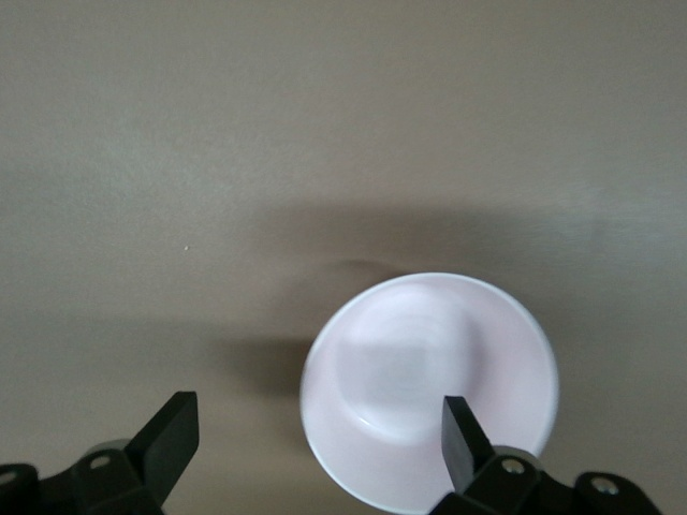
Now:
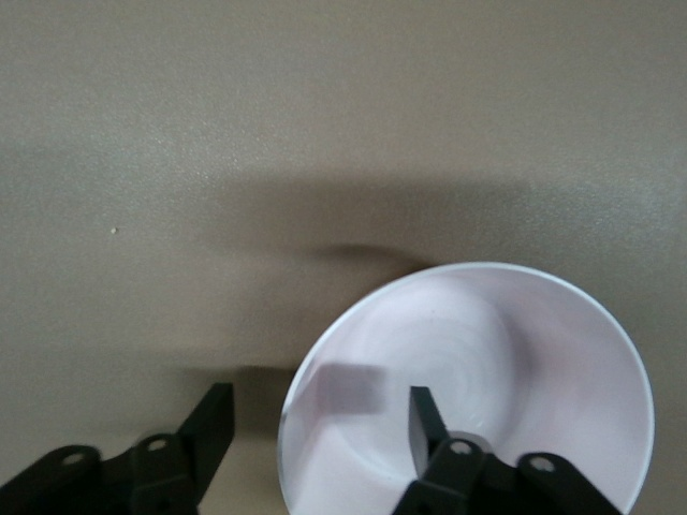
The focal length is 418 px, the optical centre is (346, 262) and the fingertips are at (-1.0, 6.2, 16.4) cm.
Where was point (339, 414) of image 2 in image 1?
[342, 382]
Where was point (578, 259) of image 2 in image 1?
[518, 272]
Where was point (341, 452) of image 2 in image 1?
[344, 410]
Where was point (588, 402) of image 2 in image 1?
[520, 378]
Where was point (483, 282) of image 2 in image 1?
[446, 288]
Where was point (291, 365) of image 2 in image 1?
[307, 340]
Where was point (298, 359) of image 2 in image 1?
[313, 337]
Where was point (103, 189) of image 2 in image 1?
[180, 219]
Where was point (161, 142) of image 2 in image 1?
[221, 187]
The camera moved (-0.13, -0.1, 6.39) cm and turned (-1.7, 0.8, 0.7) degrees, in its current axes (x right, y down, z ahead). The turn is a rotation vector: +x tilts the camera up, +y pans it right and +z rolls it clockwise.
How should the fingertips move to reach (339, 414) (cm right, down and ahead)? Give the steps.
In image 1: (342, 382)
Lens distortion: small
With the camera's turn undone = (342, 382) rotated by (1.7, -0.8, -0.7) degrees = (338, 369)
Disparity in y = 369 - 414 = -45 px
Pixels from centre = 369 - 262 = 107 px
Depth = (focal length * move down - pixels from centre * move ahead) / disparity = (418 * (-0.1) - 107 * 6.39) / (-45) = (-41.8 - 683.73) / (-45) = -725.53 / (-45) = 16.1 cm
Right of the camera = (x - centre x) * depth / focal length = (339 - 346) * 16.1 / 418 = -0.3 cm
Down from the camera = (y - centre y) * depth / focal length = (414 - 262) * 16.1 / 418 = 5.9 cm
Offset = (right, down, depth) - fingertips = (-0.3, 5.9, 16.1) - (-1.0, 6.2, 16.4) = (0.7, -0.3, -0.3) cm
Would closing now pinch that exact spot? yes
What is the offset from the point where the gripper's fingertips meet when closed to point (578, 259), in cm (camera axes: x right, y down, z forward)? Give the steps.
In image 1: (518, 272)
Lens distortion: small
With the camera's turn undone = (518, 272) rotated by (1.7, -0.8, -0.7) degrees = (511, 258)
Disparity in x = 511 - 578 = -67 px
Pixels from centre = 511 - 346 = 165 px
Depth = (focal length * move right - pixels from centre * move ahead) / disparity = (418 * (-0.13) - 165 * 6.39) / (-67) = (-54.34 - 1054.35) / (-67) = -1108.69 / (-67) = 16.5 cm
Right of the camera = (x - centre x) * depth / focal length = (578 - 346) * 16.5 / 418 = 9.2 cm
Down from the camera = (y - centre y) * depth / focal length = (259 - 262) * 16.5 / 418 = -0.1 cm
Offset = (right, down, depth) - fingertips = (9.2, -0.1, 16.5) - (-1.0, 6.2, 16.4) = (10.2, -6.3, 0.1) cm
Would closing now pinch that exact spot? no
